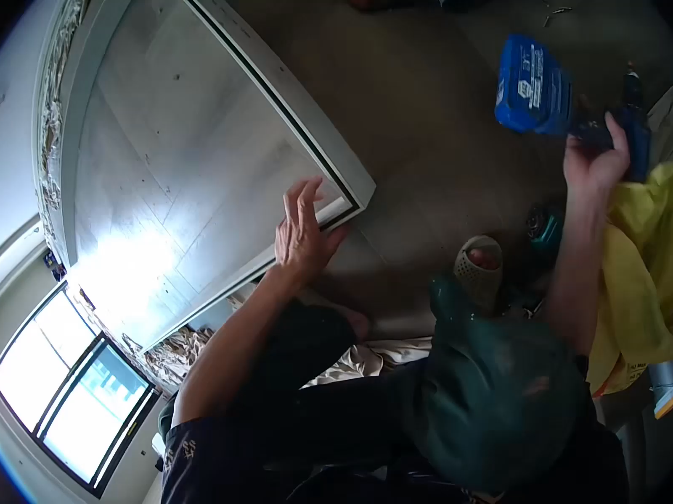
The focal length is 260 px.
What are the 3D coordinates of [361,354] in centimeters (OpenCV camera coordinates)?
(6.0, 25.4, 59.8)

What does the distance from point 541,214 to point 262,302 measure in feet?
1.437

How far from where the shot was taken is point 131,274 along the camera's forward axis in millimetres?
935

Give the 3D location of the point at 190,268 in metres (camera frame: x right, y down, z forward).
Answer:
(-0.456, 0.052, 0.710)

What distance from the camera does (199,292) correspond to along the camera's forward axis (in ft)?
2.460

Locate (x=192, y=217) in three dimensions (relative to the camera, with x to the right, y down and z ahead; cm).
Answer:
(-36.8, -8.7, 58.4)

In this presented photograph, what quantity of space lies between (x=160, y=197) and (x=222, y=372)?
21.58 inches

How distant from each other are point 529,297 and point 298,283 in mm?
447

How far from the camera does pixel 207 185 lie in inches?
20.23

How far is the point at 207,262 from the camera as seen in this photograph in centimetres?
66.4

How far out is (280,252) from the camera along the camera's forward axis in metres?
0.369

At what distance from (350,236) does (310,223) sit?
0.162 metres

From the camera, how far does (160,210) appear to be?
60.9 centimetres

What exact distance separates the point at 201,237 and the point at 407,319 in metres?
0.558

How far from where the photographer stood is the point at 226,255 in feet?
2.055

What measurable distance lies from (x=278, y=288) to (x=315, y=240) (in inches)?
3.23

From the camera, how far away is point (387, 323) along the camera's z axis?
57.6 cm

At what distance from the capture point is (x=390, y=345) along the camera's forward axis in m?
0.593
